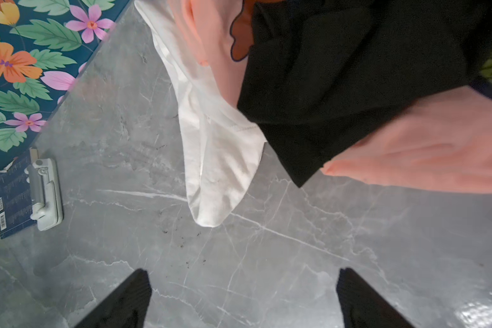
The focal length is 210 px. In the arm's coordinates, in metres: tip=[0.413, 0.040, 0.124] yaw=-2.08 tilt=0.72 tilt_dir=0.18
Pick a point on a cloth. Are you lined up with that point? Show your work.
Cloth: pixel (455, 144)
Spot straight below the gripper: (300, 225)
Gap right in the image ≈ 0.089 m
Gap up in the image ≈ 0.056 m
Image right, in the arm's axes = (cos(yaw), sin(yaw)) = (cos(-2.08), sin(-2.08)) = (-0.487, -0.873)
Image up, in the arm's axes = (-sin(yaw), cos(yaw)) = (0.873, -0.487)
Move = gap right * image right + gap up * image up = 0.089 * (-0.487, -0.873) + 0.056 * (0.873, -0.487) = (0.006, -0.105) m
Target = tip + move = (0.413, 0.040) + (0.006, -0.105) = (0.419, -0.065) m
Distance to move = sqrt(0.006^2 + (-0.105)^2) = 0.105 m
Lined up (within 0.02 m)? 0.105 >= 0.02, so no
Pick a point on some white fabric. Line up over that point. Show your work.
White fabric: pixel (222, 141)
Spot straight below the gripper: (300, 225)
Gap right in the image ≈ -0.059 m
Gap up in the image ≈ 0.070 m
Image right, in the arm's axes = (cos(yaw), sin(yaw)) = (cos(-2.08), sin(-2.08)) = (-0.487, -0.873)
Image up, in the arm's axes = (-sin(yaw), cos(yaw)) = (0.873, -0.487)
Move = gap right * image right + gap up * image up = -0.059 * (-0.487, -0.873) + 0.070 * (0.873, -0.487) = (0.090, 0.017) m
Target = tip + move = (0.413, 0.040) + (0.090, 0.017) = (0.503, 0.057) m
Distance to move = sqrt(0.090^2 + 0.017^2) = 0.092 m
Already lined up (within 0.02 m)? 0.092 >= 0.02, so no
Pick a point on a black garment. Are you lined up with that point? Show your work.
Black garment: pixel (377, 41)
Spot straight below the gripper: (300, 225)
Gap right in the image ≈ 0.057 m
Gap up in the image ≈ 0.096 m
Image right, in the arm's axes = (cos(yaw), sin(yaw)) = (cos(-2.08), sin(-2.08)) = (-0.487, -0.873)
Image up, in the arm's axes = (-sin(yaw), cos(yaw)) = (0.873, -0.487)
Move = gap right * image right + gap up * image up = 0.057 * (-0.487, -0.873) + 0.096 * (0.873, -0.487) = (0.056, -0.097) m
Target = tip + move = (0.413, 0.040) + (0.056, -0.097) = (0.469, -0.057) m
Distance to move = sqrt(0.056^2 + (-0.097)^2) = 0.112 m
Lined up (within 0.02 m)? 0.112 >= 0.02, so no
